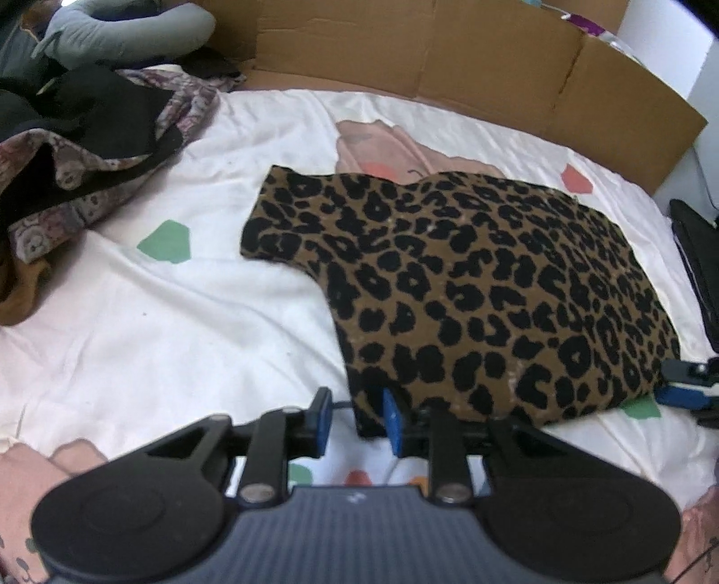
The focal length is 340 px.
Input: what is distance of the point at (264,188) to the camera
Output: Looks like 21.6cm.
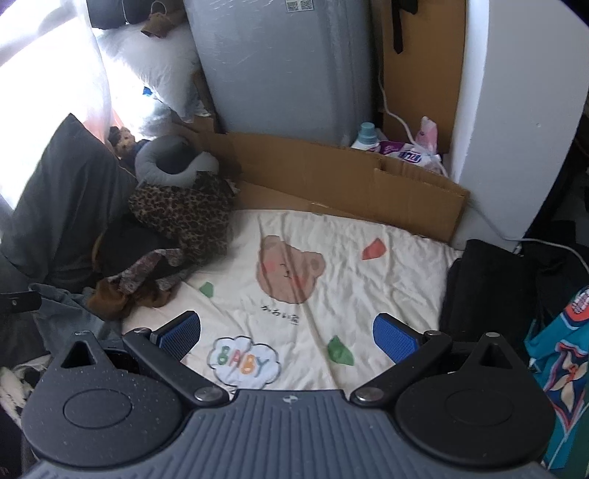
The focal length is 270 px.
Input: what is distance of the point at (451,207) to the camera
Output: Looks like 55.2cm.
